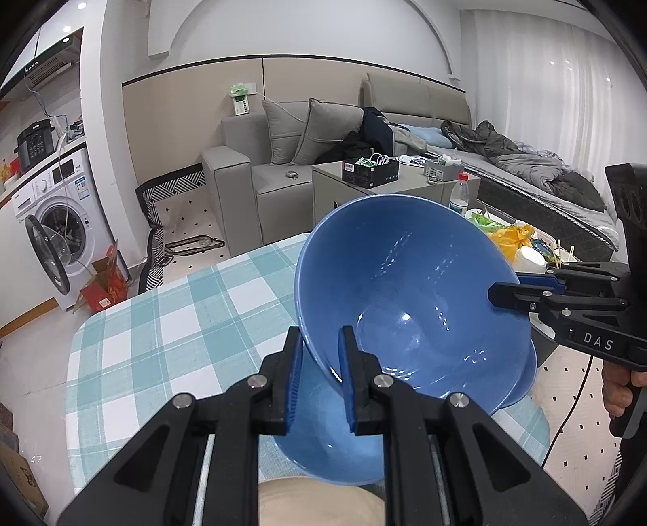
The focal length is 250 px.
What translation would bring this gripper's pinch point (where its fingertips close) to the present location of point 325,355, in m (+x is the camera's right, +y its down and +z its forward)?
(0.002, 0.009, -0.011)

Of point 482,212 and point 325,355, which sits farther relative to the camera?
point 482,212

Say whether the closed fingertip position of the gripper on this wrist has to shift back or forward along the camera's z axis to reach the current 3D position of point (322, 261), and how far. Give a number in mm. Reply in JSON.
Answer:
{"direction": "forward", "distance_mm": 28}

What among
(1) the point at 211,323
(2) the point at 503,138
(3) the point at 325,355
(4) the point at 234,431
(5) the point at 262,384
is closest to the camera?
(4) the point at 234,431

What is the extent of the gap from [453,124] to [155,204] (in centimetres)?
267.3

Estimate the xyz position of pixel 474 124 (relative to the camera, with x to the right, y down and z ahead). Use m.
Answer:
(2.062, -1.955, 2.460)

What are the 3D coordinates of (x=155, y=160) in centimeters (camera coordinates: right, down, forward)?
(-118.0, -76.9, 135.0)

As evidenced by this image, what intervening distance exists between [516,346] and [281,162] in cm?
166.7

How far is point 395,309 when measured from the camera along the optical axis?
0.200m

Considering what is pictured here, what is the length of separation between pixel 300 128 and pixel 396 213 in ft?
5.109

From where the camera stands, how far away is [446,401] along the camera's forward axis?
6.7cm

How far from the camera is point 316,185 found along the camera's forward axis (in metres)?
1.031

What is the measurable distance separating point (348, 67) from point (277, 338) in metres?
2.232

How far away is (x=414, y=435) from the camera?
5.3cm

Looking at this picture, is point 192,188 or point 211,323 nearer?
point 211,323

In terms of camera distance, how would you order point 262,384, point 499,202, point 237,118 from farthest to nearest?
1. point 237,118
2. point 499,202
3. point 262,384

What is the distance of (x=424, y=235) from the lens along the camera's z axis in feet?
0.636

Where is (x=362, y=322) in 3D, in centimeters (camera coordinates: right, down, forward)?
(3.1, 4.1, 18.6)

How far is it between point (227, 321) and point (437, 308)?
339mm

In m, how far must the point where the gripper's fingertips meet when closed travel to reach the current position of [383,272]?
0.093

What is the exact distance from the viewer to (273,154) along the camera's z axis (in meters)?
1.531

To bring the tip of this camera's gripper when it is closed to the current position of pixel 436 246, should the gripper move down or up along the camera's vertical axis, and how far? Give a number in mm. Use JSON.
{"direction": "up", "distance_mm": 54}

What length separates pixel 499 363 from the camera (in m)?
0.128

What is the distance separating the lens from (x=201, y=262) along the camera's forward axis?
1.299 meters

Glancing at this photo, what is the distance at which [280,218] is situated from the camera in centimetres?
126.8

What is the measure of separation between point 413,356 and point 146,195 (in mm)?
1906

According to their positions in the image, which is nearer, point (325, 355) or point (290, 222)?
point (325, 355)
